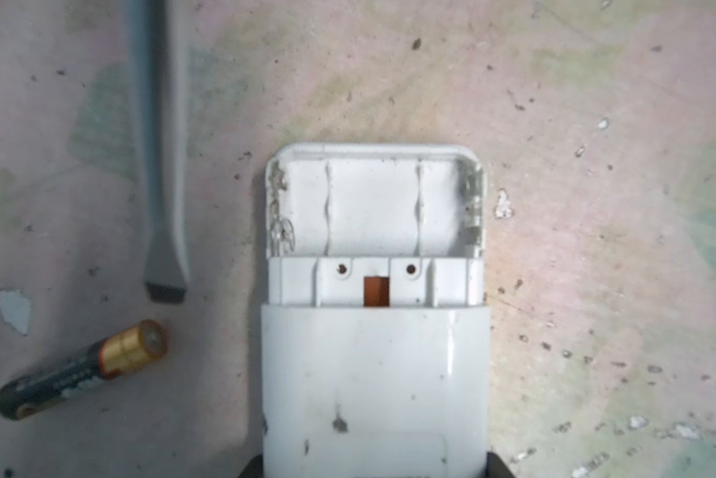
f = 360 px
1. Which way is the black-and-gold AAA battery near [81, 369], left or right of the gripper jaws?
left
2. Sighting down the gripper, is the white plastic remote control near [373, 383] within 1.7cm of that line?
no
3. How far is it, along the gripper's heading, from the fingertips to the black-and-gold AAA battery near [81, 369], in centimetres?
1.1cm
